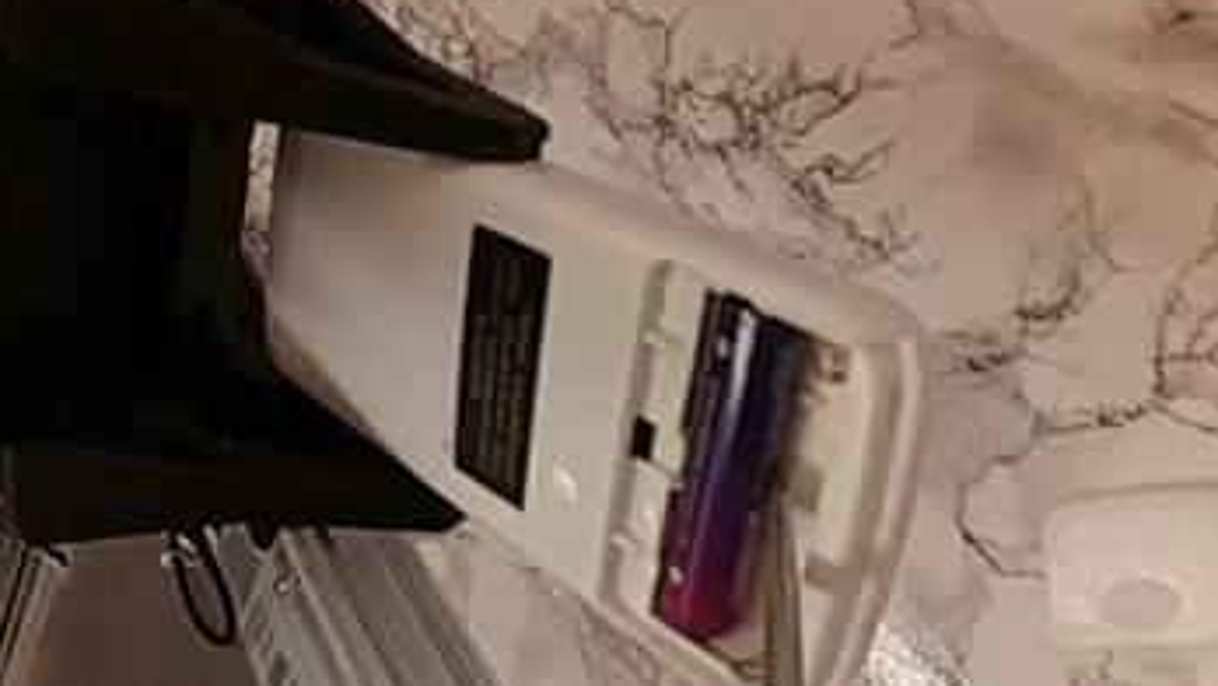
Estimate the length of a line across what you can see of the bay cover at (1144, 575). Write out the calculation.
Physical span ≈ 3.7 cm
Opposite edges: (1144, 488), (1144, 649)
Span in the image = 649 − 488 = 161 px
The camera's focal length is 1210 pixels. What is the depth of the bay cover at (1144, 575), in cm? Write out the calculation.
Distance = focal length × physical span / span in the image = 1210 × 3.7 / 161 = 27.8 cm
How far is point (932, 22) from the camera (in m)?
0.340
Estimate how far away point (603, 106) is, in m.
0.434
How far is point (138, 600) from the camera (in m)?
0.634
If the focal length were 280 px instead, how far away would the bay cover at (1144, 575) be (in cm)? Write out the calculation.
Distance = focal length × physical span / span in the image = 280 × 3.7 / 161 = 6.4 cm
